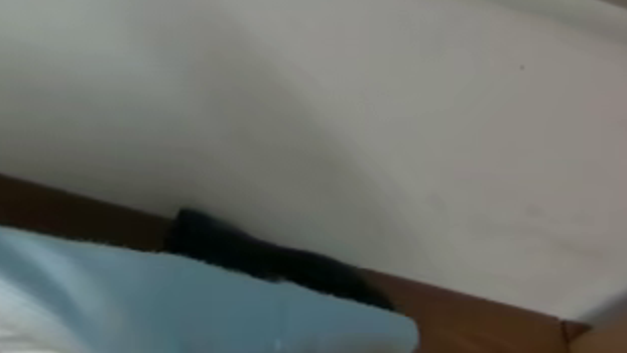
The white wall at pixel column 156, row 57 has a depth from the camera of 498 millimeters.
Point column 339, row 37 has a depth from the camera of 488 millimeters.
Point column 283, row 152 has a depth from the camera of 589 millimeters.
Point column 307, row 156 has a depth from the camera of 594 millimeters.
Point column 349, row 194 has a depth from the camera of 637 millimeters.
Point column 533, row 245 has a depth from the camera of 701 millimeters.
